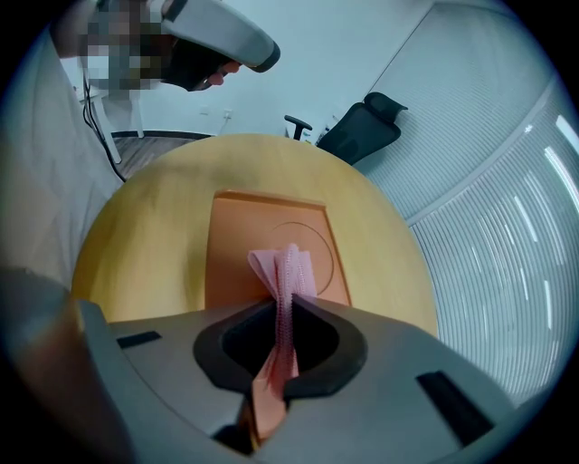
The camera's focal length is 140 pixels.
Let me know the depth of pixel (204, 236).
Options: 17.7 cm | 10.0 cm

17.7 cm

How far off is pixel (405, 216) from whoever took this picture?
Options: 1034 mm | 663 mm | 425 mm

663 mm

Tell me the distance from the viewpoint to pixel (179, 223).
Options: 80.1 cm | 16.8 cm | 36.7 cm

16.8 cm

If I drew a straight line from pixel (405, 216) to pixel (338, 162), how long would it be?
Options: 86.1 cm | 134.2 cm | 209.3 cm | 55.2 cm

55.2 cm

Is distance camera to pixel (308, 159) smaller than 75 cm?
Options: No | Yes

Yes

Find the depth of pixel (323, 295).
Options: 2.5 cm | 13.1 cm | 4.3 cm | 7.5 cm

13.1 cm

